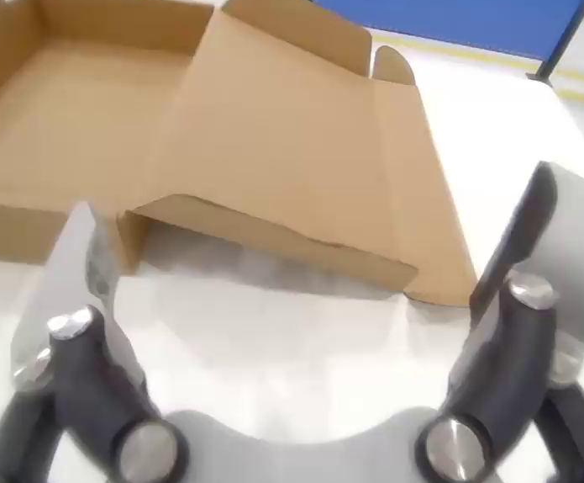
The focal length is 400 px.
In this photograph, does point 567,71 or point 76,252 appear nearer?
point 76,252

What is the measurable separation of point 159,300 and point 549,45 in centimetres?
278.9

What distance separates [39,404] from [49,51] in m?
0.505

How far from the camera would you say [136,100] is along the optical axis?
0.419 meters

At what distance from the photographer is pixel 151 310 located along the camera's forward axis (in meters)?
0.291

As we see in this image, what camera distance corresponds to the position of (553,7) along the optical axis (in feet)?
6.565

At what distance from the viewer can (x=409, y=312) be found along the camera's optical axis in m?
0.310

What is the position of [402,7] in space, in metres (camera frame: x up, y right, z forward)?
(1.311, 0.622, 2.081)

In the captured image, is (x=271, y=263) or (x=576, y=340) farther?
(x=271, y=263)

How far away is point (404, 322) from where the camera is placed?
30.6 centimetres

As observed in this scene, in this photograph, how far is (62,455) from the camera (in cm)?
23.8

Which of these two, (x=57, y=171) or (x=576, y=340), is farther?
(x=57, y=171)

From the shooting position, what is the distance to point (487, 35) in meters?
2.174

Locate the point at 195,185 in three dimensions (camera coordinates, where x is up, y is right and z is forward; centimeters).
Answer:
(3.9, -6.8, 28.3)

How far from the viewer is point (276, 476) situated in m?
0.062

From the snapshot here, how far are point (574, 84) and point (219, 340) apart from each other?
9.738 feet

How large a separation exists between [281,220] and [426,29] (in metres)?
2.381

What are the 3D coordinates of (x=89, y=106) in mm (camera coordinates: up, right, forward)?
(137, -209, 406)

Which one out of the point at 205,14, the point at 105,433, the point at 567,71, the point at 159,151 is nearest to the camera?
the point at 105,433

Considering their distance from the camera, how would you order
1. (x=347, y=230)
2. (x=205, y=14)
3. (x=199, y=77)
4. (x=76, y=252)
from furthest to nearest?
(x=205, y=14)
(x=199, y=77)
(x=347, y=230)
(x=76, y=252)

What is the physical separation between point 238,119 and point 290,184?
7.6 cm

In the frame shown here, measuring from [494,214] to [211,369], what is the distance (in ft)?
0.958

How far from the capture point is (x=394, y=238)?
13.19 inches
